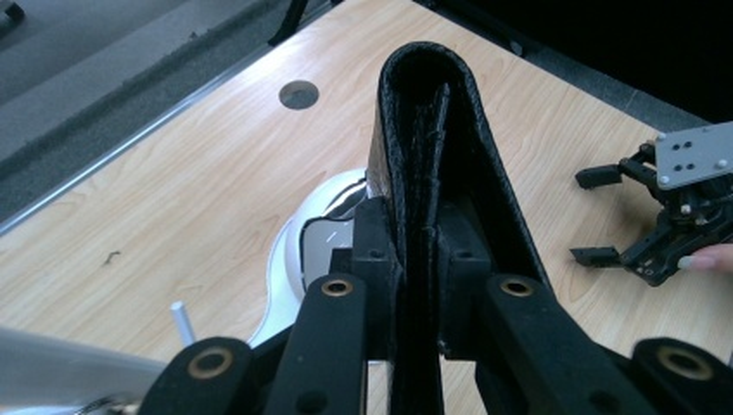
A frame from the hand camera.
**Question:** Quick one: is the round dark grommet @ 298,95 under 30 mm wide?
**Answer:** nope

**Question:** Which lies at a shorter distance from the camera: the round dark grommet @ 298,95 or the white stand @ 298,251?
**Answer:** the white stand

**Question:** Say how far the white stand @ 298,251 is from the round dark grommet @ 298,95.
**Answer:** about 268 mm

